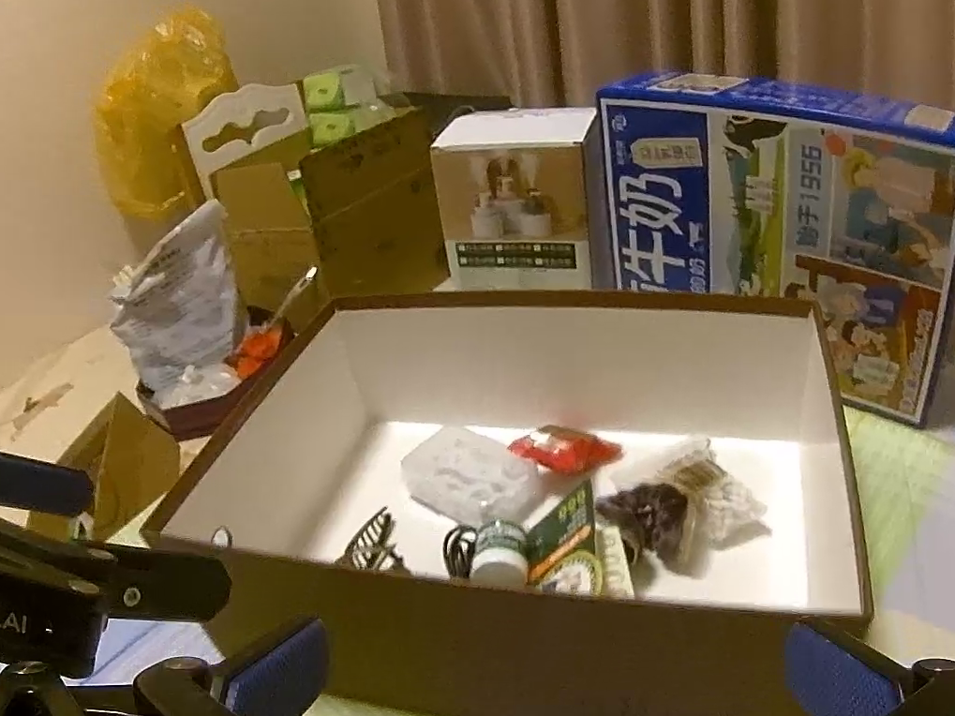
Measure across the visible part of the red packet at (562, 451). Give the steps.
True span ≈ 7.3 cm
Edges: (512, 441), (613, 461)
Apparent span = √((613 − 512)² + (461 − 441)²) = 103 px
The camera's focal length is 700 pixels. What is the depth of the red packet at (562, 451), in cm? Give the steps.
Distance = focal length × true span / apparent span = 700 × 7.3 / 103 = 49.6 cm
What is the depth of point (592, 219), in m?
0.56
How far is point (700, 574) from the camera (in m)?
0.41
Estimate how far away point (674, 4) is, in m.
1.21
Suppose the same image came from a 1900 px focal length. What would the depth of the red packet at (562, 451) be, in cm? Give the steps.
Distance = focal length × true span / apparent span = 1900 × 7.3 / 103 = 134.7 cm
